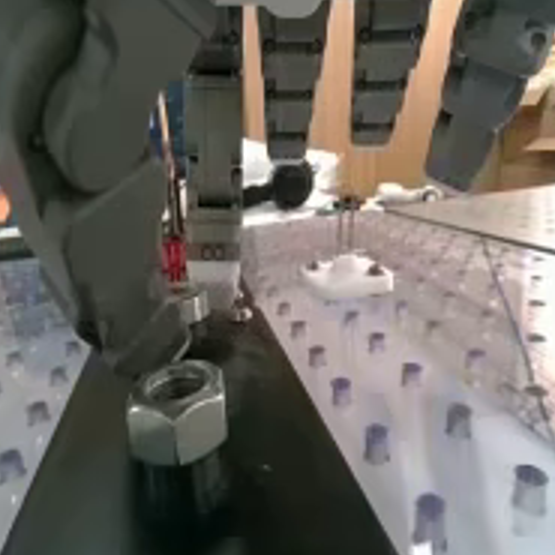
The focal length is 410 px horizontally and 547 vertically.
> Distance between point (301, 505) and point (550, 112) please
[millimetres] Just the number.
3234
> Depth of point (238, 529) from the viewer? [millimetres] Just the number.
74
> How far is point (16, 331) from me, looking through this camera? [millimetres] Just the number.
204
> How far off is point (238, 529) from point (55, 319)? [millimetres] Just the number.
182
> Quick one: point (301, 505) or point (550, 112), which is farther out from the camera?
point (550, 112)
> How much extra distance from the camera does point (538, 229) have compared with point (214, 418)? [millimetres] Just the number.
227
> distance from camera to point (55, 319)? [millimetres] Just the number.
216
